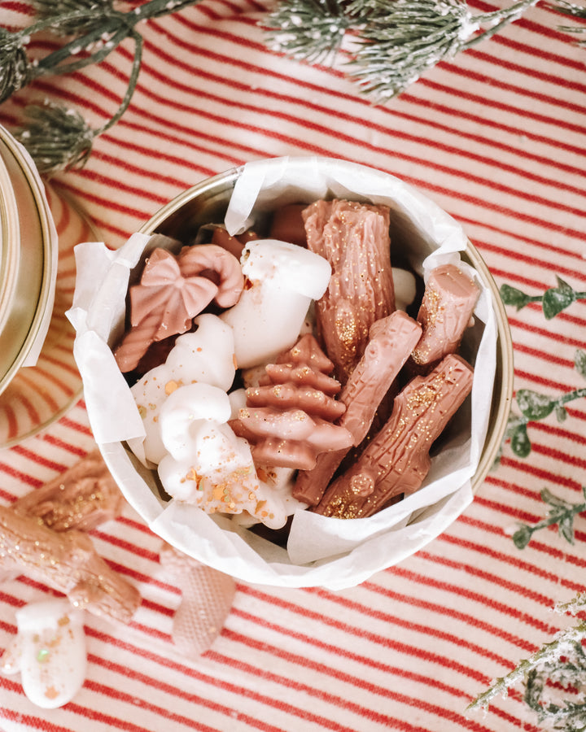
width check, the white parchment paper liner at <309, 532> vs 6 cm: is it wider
Yep.

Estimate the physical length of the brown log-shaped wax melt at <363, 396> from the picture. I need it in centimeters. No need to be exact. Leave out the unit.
5

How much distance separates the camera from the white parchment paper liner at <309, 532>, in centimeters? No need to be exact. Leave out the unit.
22

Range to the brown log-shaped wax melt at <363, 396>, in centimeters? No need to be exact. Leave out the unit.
22

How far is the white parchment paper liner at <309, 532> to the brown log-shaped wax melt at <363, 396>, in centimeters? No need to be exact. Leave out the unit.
3

